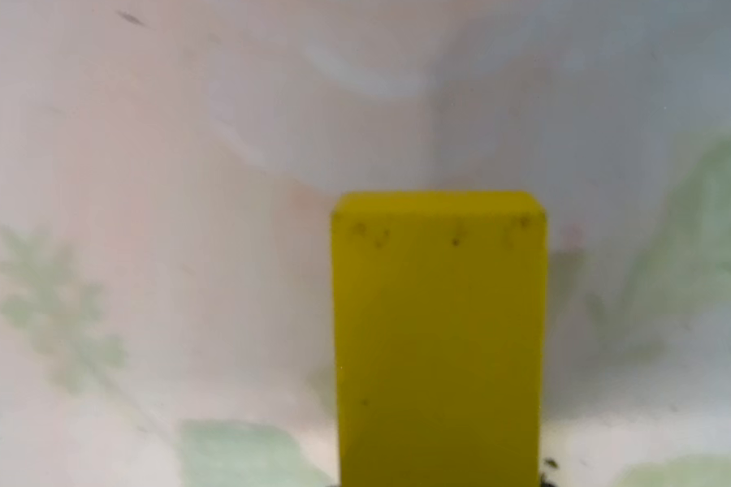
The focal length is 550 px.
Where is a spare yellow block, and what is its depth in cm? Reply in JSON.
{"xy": [438, 365], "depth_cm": 7.6}
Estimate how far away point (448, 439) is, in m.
0.078
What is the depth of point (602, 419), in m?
0.120
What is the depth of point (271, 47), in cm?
10.9
